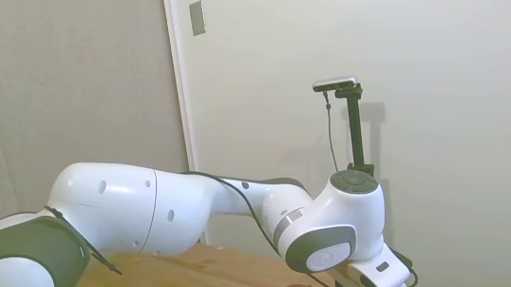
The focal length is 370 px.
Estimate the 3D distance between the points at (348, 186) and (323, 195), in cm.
3.7
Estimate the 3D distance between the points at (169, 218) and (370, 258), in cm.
34.5
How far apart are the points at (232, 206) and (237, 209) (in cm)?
1.5
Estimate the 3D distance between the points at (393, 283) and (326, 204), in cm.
16.8
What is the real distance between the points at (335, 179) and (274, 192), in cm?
10.4
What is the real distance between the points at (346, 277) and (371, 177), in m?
0.217
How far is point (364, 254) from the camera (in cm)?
58.3
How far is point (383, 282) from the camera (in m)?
0.572
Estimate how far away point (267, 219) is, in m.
0.600
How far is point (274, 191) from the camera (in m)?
0.613
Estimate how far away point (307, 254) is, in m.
0.528
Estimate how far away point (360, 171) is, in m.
0.561
